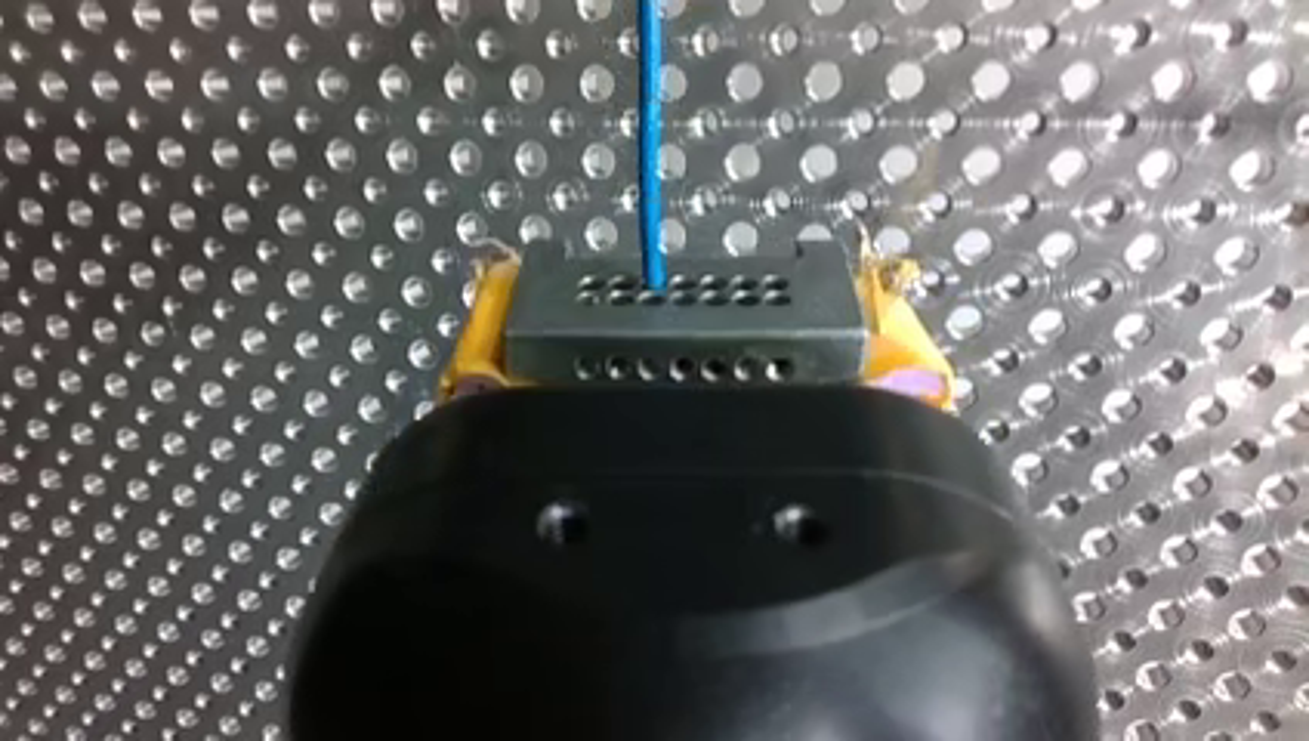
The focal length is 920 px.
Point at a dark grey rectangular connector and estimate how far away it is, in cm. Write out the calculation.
Pixel: (751, 319)
Edges: (514, 311), (859, 311)
Size in the image = 859 − 514 = 345 px
Real size ≈ 4.2 cm
Depth = focal length × real size / size in the image = 920 × 4.2 / 345 = 11.2 cm
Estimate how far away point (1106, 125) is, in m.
0.222
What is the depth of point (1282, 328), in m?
0.226
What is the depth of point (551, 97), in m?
0.254
